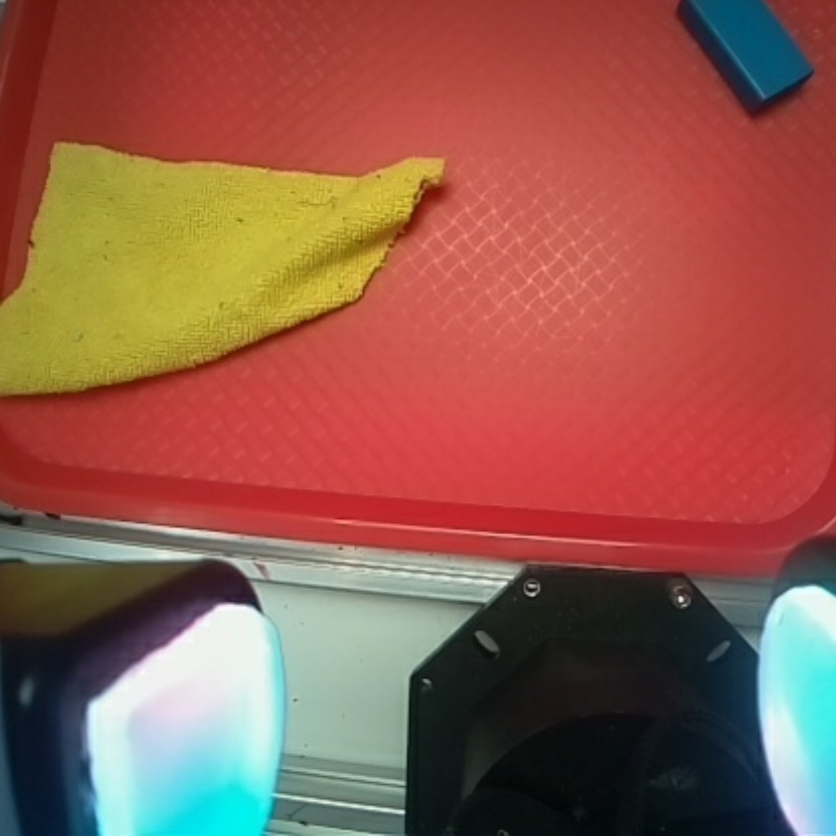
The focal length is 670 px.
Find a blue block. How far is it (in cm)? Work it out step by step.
Position in the image: (746, 39)
Endpoints: (711, 62), (774, 15)
Span in pixels = sqrt((774 - 711)**2 + (62 - 15)**2) = 79 px
Physical span ~ 4.2 cm
Distance = focal length * physical span / span in pixels = 670 * 4.2 / 79 = 35.6 cm
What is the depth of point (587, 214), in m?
0.34
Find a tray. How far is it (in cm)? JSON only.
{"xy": [490, 524], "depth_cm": 31.4}
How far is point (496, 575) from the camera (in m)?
0.33
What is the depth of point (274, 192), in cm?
33.9
